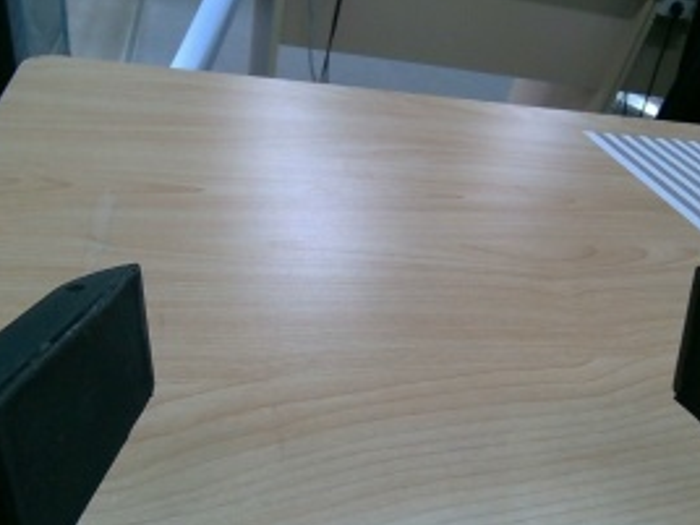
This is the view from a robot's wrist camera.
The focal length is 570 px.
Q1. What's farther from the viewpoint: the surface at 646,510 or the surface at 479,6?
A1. That would be the surface at 479,6.

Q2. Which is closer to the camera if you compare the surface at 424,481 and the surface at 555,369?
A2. The surface at 424,481 is nearer the lens.

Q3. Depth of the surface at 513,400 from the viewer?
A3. It's roughly 25.3 centimetres from the lens.

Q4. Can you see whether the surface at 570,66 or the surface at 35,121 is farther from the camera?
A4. The surface at 570,66.

